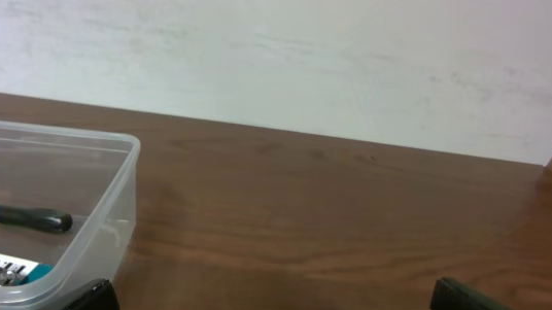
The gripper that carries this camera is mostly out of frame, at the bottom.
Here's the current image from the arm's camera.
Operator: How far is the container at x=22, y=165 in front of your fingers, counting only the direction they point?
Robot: Around 226 millimetres.
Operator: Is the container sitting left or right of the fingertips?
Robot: Left.
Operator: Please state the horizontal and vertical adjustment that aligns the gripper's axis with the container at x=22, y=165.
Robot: Left by 240 millimetres, down by 46 millimetres.
